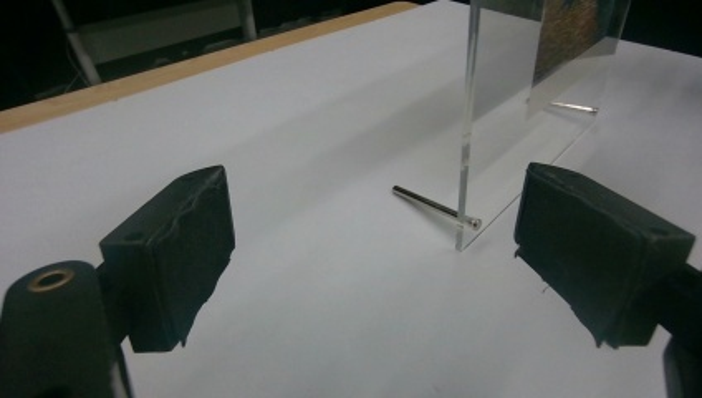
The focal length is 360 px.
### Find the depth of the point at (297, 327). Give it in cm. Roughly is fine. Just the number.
19

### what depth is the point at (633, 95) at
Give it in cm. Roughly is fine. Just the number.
41

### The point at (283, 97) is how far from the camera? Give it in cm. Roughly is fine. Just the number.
38

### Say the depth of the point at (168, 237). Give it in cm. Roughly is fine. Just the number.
7

